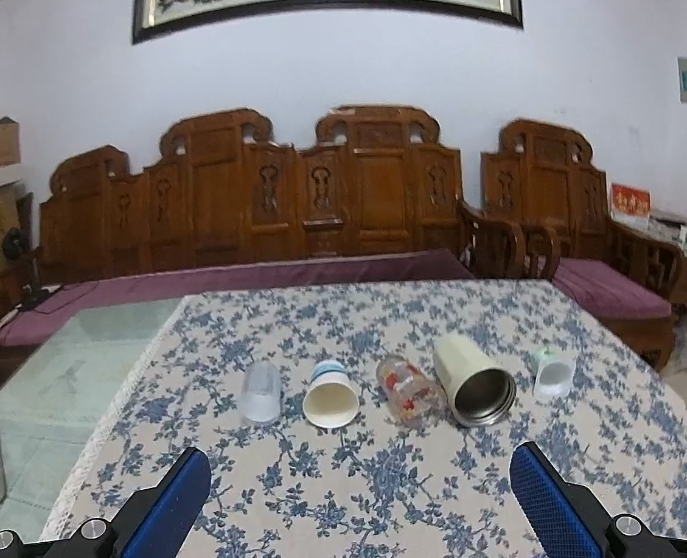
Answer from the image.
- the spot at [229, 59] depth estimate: 142.3 cm
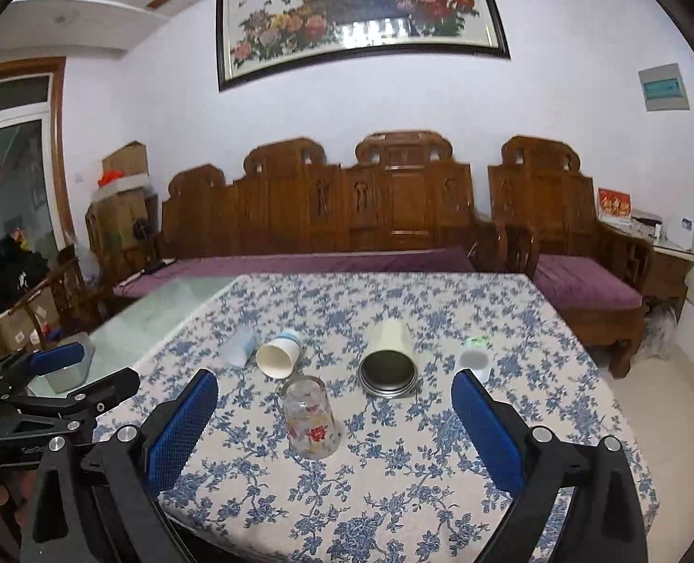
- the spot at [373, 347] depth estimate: 42.0 cm
